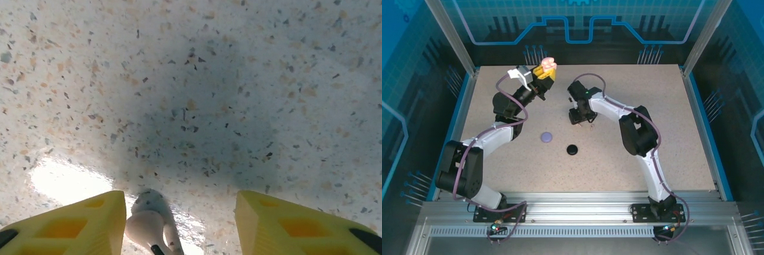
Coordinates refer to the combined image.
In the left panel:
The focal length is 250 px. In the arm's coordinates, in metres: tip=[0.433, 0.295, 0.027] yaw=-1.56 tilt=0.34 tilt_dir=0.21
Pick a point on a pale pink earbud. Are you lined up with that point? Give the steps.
Pale pink earbud: pixel (152, 229)
Going straight down, the gripper lands at: (181, 189)
Gap right in the image ≈ -0.011 m
Gap up in the image ≈ -0.013 m
Image right, in the arm's axes = (cos(yaw), sin(yaw)) = (cos(-1.56), sin(-1.56)) = (0.011, -1.000)
Image up, in the arm's axes = (-sin(yaw), cos(yaw)) = (1.000, 0.011)
Move = gap right × image right + gap up × image up = -0.011 × (0.011, -1.000) + (-0.013) × (1.000, 0.011) = (-0.013, 0.011) m
Goal = tip + move = (0.433, 0.295) + (-0.013, 0.011) = (0.420, 0.306) m
Length of the move = √((-0.013)² + 0.011²) = 0.017 m
Lined up (within 0.02 m)? 0.017 < 0.02, so yes
